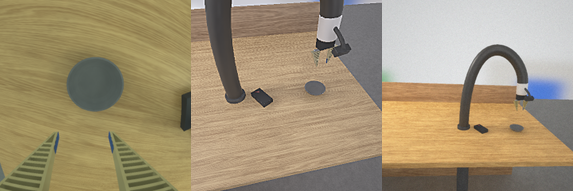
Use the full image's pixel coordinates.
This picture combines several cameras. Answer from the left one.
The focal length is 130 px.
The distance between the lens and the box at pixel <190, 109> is 26 centimeters.
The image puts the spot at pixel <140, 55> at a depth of 23 centimeters.
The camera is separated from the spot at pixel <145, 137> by 31 centimeters.
